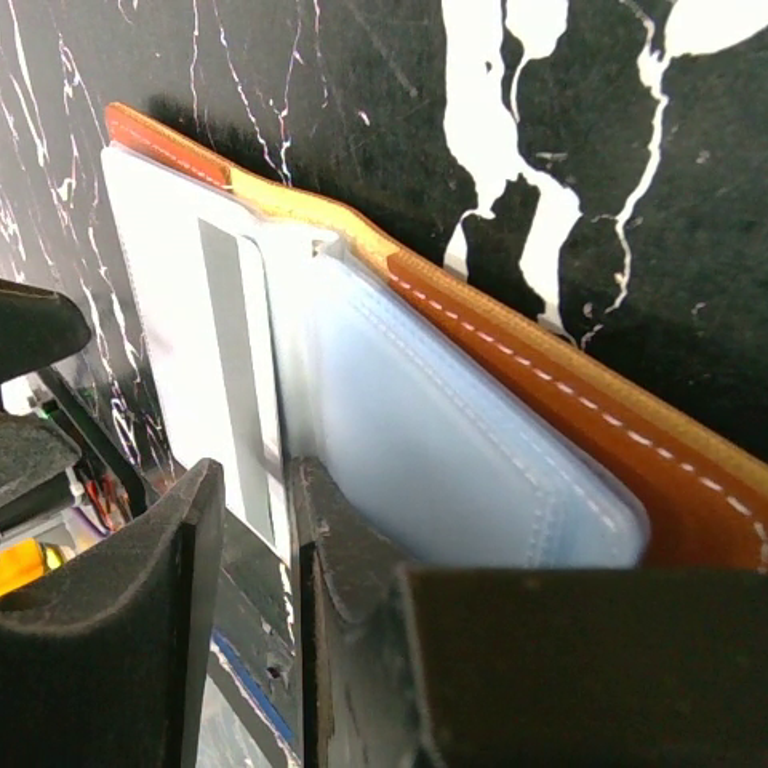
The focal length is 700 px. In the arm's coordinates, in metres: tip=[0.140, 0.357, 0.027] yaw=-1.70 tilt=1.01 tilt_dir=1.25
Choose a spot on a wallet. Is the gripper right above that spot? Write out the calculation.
Wallet: pixel (733, 519)
Where the gripper would land: (271, 464)
Error right in the image ≈ 0.079 m
Error up in the image ≈ 0.063 m (as if seen from straight overhead; perspective puts the point's pixel below the landing spot)
Image right, in the arm's axes = (cos(yaw), sin(yaw)) = (cos(-1.70), sin(-1.70)) = (-0.129, -0.992)
Image up, in the arm's axes = (-sin(yaw), cos(yaw)) = (0.992, -0.129)
Move = error right * image right + error up * image up = 0.079 * (-0.129, -0.992) + 0.063 * (0.992, -0.129) = (0.052, -0.086) m
New position = tip + move = (0.140, 0.357) + (0.052, -0.086) = (0.192, 0.271) m
Distance to move = sqrt(0.052^2 + (-0.086)^2) = 0.100 m
Lined up (within 0.02 m)? 0.100 >= 0.02, so no
